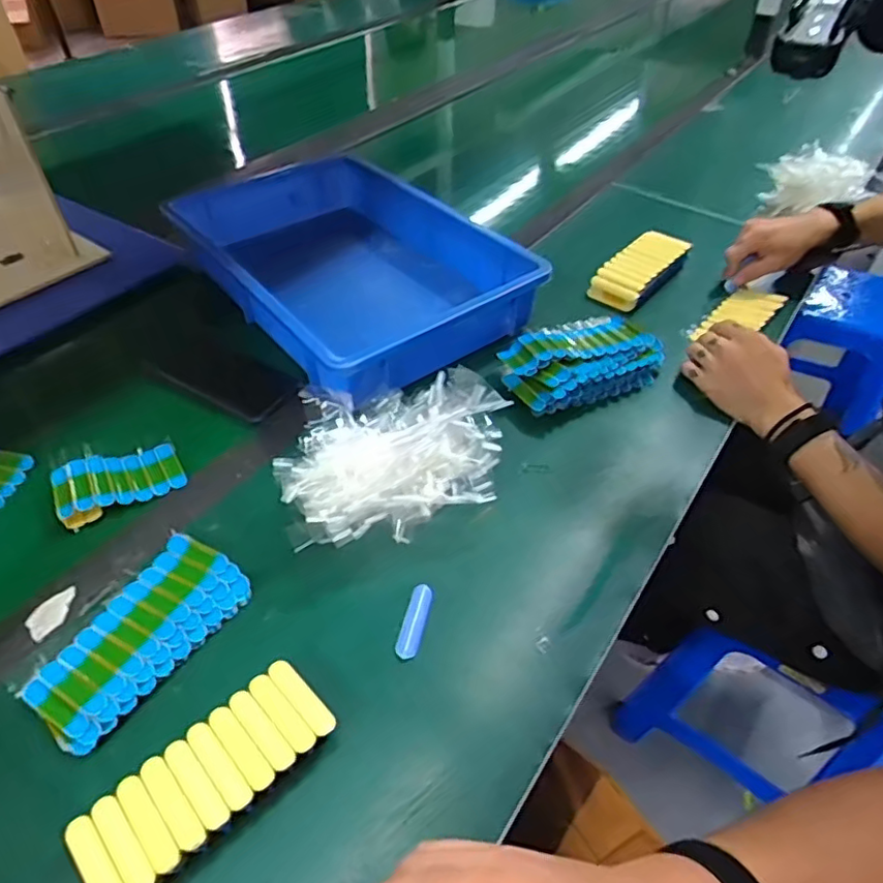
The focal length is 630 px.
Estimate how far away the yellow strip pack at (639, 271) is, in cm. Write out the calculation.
Edges: (599, 303), (674, 237)
True size ≈ 13.1 cm
Size in the image = √((674 − 599)² + (303 − 237)²) = 100 px
Distance from the camera = focal length × true size / size in the image = 630 × 13.1 / 100 = 82.5 cm
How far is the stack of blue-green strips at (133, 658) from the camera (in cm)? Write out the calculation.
Edges: (46, 725), (226, 555)
True size ≈ 18.2 cm
Size in the image = √((226 − 46)² + (725 − 555)²) = 248 px
Distance from the camera = focal length × true size / size in the image = 630 × 18.2 / 248 = 46.2 cm
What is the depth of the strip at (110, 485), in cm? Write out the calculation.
Edges: (52, 493), (182, 466)
True size ≈ 12.1 cm
Size in the image = √((182 − 52)² + (493 − 466)²) = 133 px
Distance from the camera = focal length × true size / size in the image = 630 × 12.1 / 133 = 57.3 cm
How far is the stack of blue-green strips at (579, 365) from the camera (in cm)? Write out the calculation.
Edges: (501, 382), (661, 346)
True size ≈ 18.0 cm
Size in the image = √((661 − 501)² + (382 − 346)²) = 164 px
Distance from the camera = focal length × true size / size in the image = 630 × 18.0 / 164 = 69.1 cm
